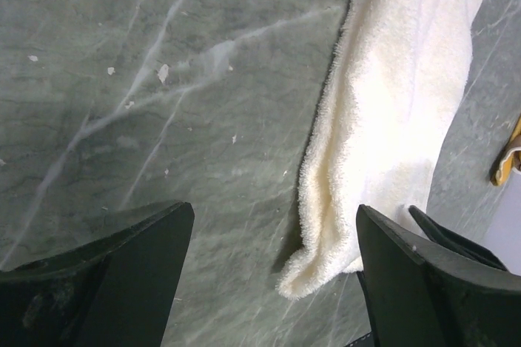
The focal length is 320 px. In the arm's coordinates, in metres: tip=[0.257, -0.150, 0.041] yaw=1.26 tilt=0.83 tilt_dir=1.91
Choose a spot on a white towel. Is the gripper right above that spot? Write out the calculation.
White towel: at (397, 80)
Spot straight below the gripper: (229, 181)
Error right in the image ~ 0.107 m
Error up in the image ~ 0.048 m
Image right, in the arm's axes = (cos(yaw), sin(yaw)) = (cos(1.26), sin(1.26)) = (0.306, 0.952)
Image up, in the arm's axes = (-sin(yaw), cos(yaw)) = (-0.952, 0.306)
Move = error right * image right + error up * image up = 0.107 * (0.306, 0.952) + 0.048 * (-0.952, 0.306) = (-0.013, 0.117) m
Goal = tip + move = (0.257, -0.150) + (-0.013, 0.117) = (0.244, -0.033) m
Distance to move = sqrt((-0.013)**2 + 0.117**2) = 0.118 m
Lined up (within 0.02 m)? 0.118 >= 0.02, so no
